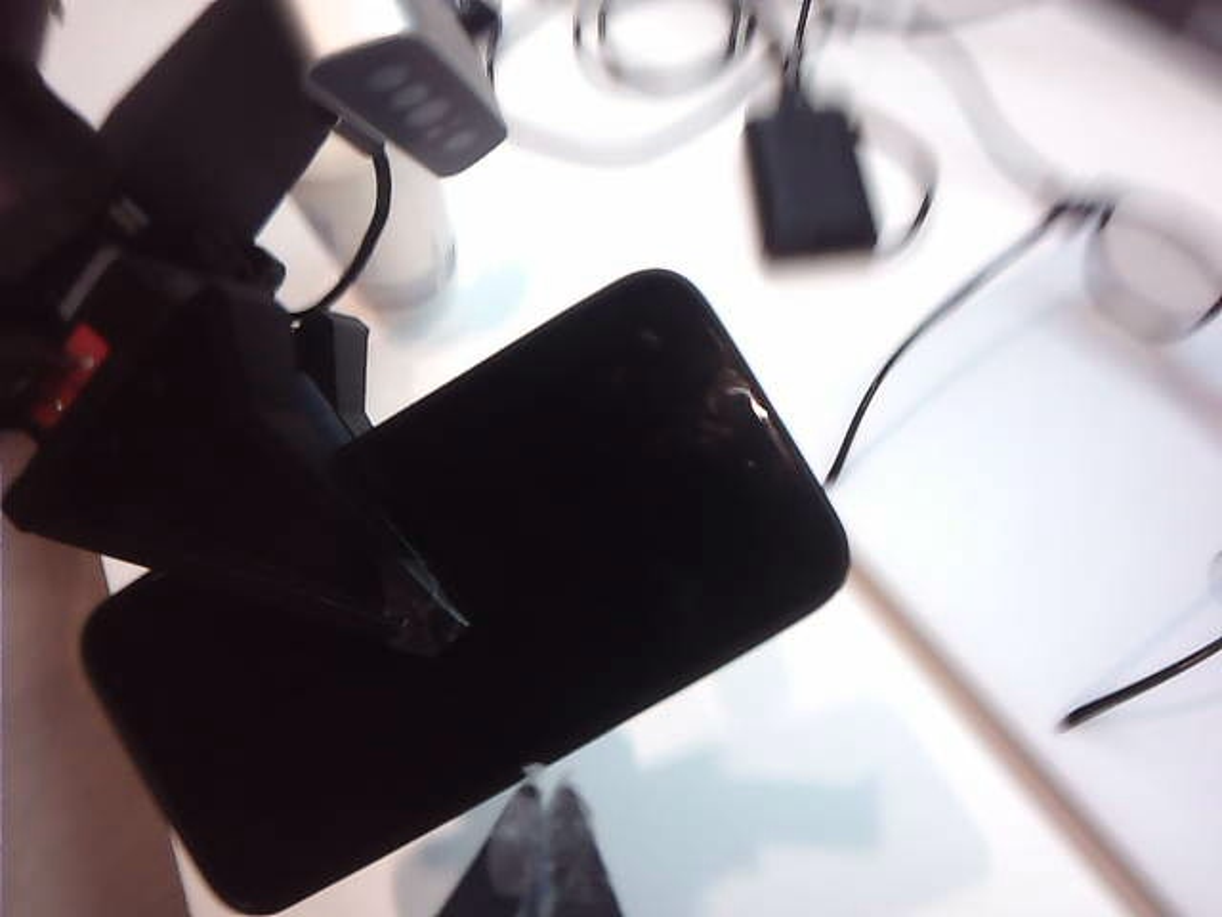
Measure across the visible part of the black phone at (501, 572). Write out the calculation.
Real size ≈ 14.1 cm
Edge pixels: (150, 782), (773, 411)
Apparent size = √((773 - 150)² + (782 - 411)²) = 725 px
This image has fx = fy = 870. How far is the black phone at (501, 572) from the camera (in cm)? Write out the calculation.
Depth = focal length × real size / apparent size = 870 × 14.1 / 725 = 16.9 cm
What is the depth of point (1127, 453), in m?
0.325
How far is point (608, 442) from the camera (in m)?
0.161
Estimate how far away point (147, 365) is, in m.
0.163
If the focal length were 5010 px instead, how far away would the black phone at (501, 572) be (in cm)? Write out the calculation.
Depth = focal length × real size / apparent size = 5010 × 14.1 / 725 = 97.4 cm
